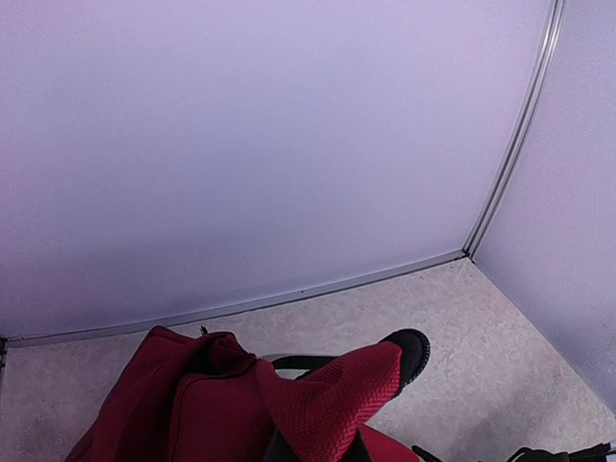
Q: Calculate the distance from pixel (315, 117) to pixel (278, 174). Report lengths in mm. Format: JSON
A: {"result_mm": 107}
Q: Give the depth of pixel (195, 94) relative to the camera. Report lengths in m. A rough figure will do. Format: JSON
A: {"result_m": 0.41}
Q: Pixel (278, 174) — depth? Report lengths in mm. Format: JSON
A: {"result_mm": 534}
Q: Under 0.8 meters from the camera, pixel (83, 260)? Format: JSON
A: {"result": true}
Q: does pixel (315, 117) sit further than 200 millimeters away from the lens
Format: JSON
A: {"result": true}
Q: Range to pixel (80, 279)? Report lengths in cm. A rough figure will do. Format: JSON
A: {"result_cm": 48}
